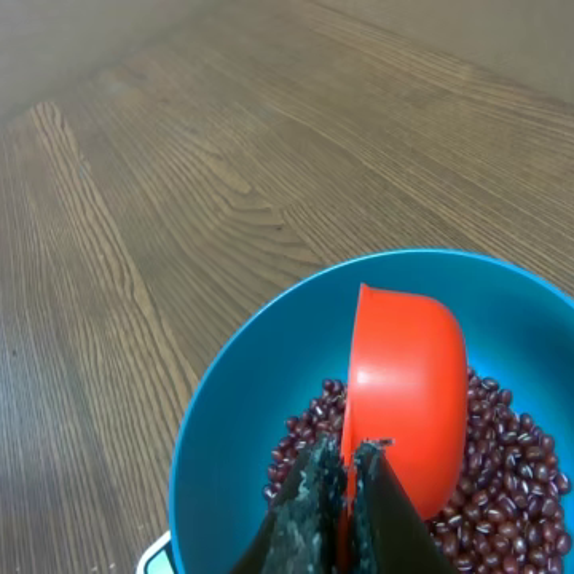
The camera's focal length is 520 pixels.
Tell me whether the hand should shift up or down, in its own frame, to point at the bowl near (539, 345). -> It's down in the gripper's frame.
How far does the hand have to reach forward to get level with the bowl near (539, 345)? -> Still 11.5 cm.
